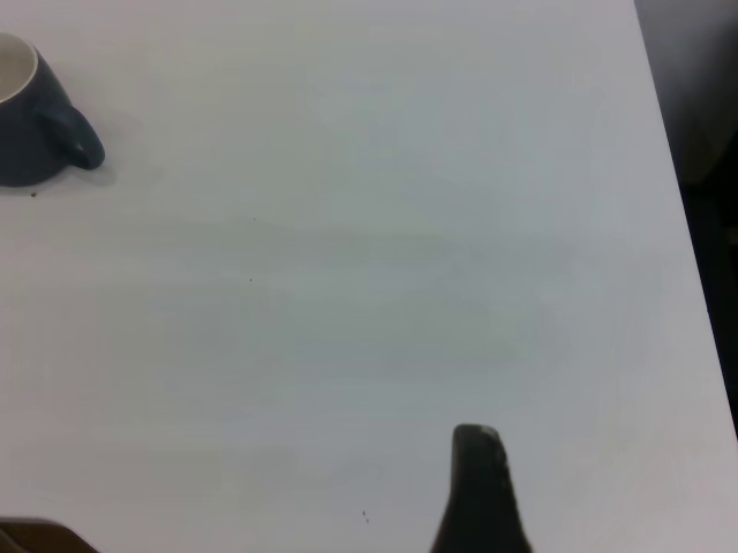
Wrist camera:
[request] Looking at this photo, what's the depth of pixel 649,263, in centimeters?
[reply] 54.7
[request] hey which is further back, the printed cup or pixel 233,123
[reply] Not in the image
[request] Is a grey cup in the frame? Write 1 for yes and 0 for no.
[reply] 1
